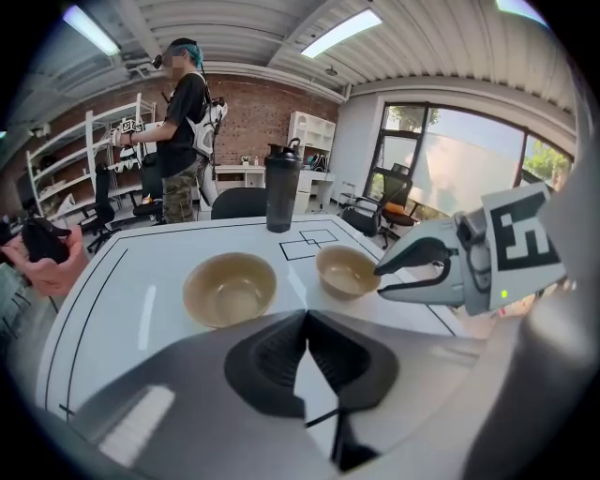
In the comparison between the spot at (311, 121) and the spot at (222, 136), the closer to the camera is the spot at (222, 136).
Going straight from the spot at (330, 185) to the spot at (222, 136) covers 241 centimeters.
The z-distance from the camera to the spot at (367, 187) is 287 centimeters.
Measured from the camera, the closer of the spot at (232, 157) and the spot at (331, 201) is the spot at (232, 157).
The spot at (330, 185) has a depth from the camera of 307 centimeters.
